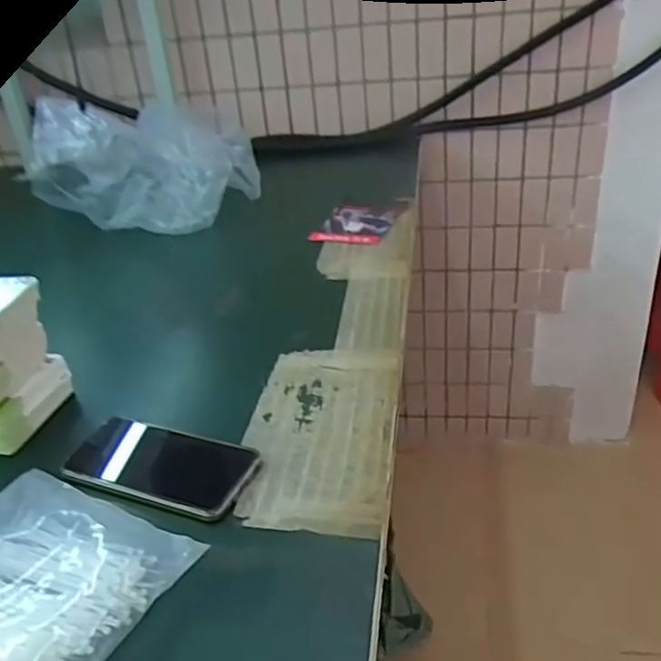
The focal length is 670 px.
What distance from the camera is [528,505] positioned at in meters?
1.424

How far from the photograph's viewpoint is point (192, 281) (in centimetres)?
116.3

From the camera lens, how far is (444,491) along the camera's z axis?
1.420 meters

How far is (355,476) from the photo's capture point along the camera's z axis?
0.538 meters

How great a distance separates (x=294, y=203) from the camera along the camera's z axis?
1.197 metres

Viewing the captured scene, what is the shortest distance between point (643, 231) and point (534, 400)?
0.455 meters

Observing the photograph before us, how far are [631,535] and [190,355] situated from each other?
1.156 metres

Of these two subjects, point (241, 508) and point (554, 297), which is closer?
point (241, 508)

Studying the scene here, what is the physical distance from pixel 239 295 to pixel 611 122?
2.320 ft

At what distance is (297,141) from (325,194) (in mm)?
120

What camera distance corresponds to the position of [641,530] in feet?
5.308

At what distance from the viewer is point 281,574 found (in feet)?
1.497

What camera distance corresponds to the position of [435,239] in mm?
1274

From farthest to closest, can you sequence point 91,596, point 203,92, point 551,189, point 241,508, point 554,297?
point 554,297, point 551,189, point 203,92, point 241,508, point 91,596

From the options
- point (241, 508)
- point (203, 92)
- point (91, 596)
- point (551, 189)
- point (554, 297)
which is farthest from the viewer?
point (554, 297)

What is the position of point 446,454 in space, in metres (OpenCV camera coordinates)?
(0.267, 0.286, 1.548)

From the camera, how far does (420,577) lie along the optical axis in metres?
1.265

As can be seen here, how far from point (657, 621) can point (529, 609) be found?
599 millimetres

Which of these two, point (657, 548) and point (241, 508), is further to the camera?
point (657, 548)

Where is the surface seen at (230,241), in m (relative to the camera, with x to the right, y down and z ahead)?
(-0.175, -0.154, 1.168)

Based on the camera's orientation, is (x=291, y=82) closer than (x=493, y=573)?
Yes

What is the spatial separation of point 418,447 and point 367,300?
911mm

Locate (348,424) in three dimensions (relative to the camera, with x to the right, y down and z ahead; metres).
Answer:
(0.016, 0.083, 0.591)
